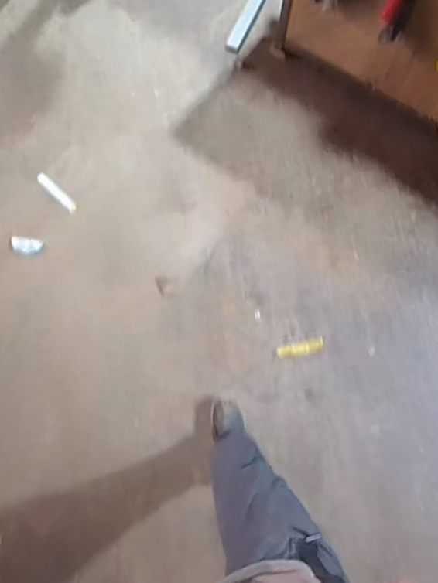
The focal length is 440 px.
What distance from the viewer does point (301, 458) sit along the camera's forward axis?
146.8 cm

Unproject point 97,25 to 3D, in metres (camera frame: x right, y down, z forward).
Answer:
(-0.583, -1.284, 2.097)

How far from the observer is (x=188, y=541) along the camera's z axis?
4.385ft

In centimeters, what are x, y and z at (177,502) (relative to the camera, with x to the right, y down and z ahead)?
(-13.1, 67.0, 138.2)

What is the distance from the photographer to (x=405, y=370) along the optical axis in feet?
5.264

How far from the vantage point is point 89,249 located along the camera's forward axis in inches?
64.28

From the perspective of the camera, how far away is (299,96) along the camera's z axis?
7.055 ft

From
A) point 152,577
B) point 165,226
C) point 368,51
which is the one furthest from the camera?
point 368,51

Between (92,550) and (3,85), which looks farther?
(3,85)

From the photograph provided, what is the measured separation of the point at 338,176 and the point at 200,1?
4.202 ft

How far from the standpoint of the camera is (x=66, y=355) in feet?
5.094

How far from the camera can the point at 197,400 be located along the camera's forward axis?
4.892 feet

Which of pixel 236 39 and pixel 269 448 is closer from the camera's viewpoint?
pixel 269 448

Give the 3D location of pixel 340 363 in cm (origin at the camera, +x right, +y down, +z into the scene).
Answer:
(44.1, 26.2, 157.5)

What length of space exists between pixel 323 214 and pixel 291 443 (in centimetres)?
92.3

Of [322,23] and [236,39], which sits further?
[236,39]

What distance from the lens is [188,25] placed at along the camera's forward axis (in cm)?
217.3

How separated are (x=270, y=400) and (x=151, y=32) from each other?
179.7cm

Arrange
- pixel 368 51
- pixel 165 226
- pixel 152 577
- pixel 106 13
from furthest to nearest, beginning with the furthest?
pixel 106 13, pixel 368 51, pixel 165 226, pixel 152 577

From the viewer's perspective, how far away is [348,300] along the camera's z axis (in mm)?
1670

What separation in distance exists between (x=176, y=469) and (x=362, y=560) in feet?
2.112

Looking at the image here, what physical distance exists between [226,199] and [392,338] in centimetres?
85.9

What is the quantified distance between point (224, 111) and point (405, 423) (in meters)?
1.510
